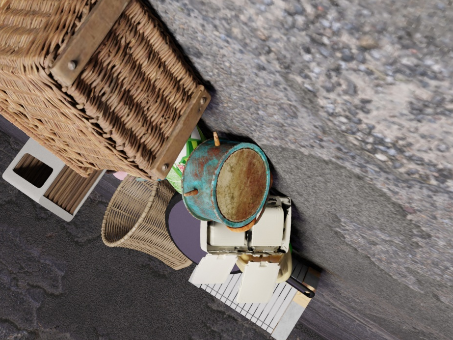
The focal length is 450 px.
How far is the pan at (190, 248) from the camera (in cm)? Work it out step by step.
Edge pixels: (171, 199), (310, 297)
True span parallel to the image plane: about 35.4 cm
Span in pixels = sqrt((310 - 171)^2 + (297 - 199)^2) = 170 px
Depth = focal length * true span / span in pixels = 450 * 35.4 / 170 = 93.7 cm
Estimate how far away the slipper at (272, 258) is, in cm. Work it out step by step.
Edge pixels: (287, 197), (241, 270)
True span parallel to the image plane: about 15.8 cm
Span in pixels = sqrt((287 - 241)^2 + (270 - 197)^2) = 86 px
Depth = focal length * true span / span in pixels = 450 * 15.8 / 86 = 82.7 cm
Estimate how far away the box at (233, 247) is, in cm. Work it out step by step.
Edge pixels: (267, 197), (267, 302)
True span parallel to the image plane: about 16.8 cm
Span in pixels = 302 - 197 = 105 px
Depth = focal length * true span / span in pixels = 450 * 16.8 / 105 = 72.0 cm
